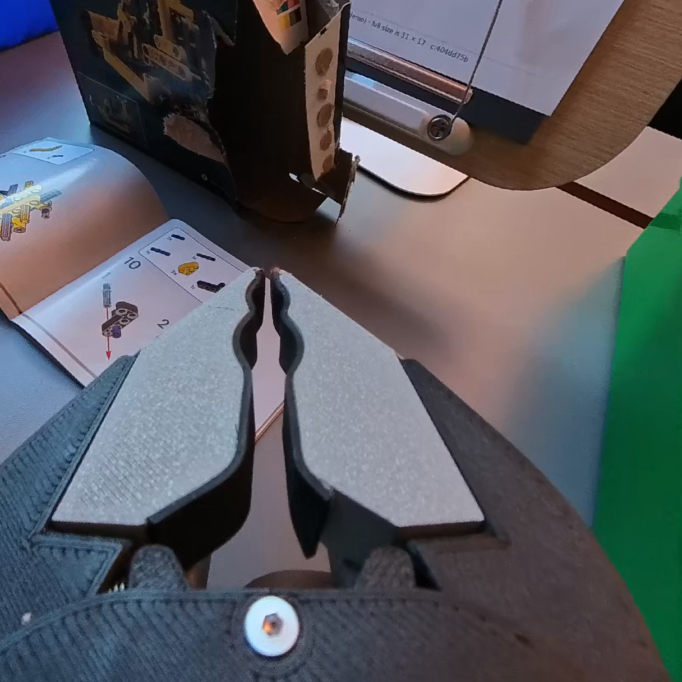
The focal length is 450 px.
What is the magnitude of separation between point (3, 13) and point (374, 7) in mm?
295

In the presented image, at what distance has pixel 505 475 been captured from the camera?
0.257ft

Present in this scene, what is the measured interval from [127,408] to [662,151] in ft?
1.625

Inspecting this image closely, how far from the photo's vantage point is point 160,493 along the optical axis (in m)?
0.066

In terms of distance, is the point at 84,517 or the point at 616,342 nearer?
the point at 84,517

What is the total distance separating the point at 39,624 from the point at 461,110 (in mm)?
255

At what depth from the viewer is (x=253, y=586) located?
6.18 inches

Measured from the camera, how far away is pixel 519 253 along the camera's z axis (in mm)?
299

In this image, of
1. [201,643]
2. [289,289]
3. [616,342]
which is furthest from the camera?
[616,342]

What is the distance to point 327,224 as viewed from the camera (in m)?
0.275

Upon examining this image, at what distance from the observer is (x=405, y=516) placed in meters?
0.069

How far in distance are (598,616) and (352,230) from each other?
239 millimetres

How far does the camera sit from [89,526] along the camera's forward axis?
6.0cm

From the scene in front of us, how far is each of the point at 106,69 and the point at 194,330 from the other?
0.754 ft

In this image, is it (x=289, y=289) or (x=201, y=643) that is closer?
(x=201, y=643)

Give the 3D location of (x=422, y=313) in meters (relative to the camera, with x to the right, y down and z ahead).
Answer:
(0.040, -0.015, 0.249)

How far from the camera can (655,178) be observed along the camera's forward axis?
39.3 centimetres

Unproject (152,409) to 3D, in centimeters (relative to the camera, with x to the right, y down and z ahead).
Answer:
(-3.5, 1.2, 7.9)

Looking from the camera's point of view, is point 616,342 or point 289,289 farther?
point 616,342

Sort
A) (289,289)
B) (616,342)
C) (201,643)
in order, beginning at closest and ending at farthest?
1. (201,643)
2. (289,289)
3. (616,342)

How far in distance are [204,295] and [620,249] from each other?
0.271 metres

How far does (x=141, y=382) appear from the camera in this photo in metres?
0.084

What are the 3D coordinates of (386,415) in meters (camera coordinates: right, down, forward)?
(0.007, 0.013, 0.086)
